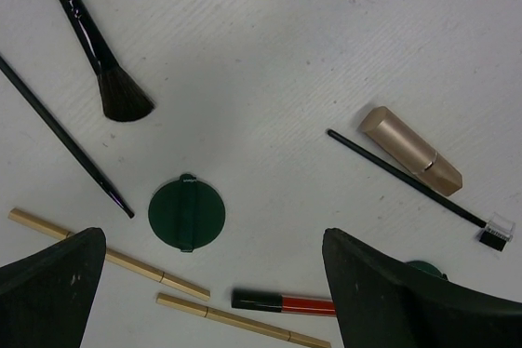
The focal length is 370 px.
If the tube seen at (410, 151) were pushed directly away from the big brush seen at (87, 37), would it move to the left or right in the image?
right

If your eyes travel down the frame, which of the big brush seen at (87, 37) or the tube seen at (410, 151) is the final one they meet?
the tube

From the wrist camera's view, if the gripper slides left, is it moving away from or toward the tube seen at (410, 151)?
away from

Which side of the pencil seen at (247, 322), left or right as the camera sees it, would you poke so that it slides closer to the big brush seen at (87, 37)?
right

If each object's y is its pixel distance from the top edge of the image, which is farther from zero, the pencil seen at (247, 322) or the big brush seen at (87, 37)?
the pencil

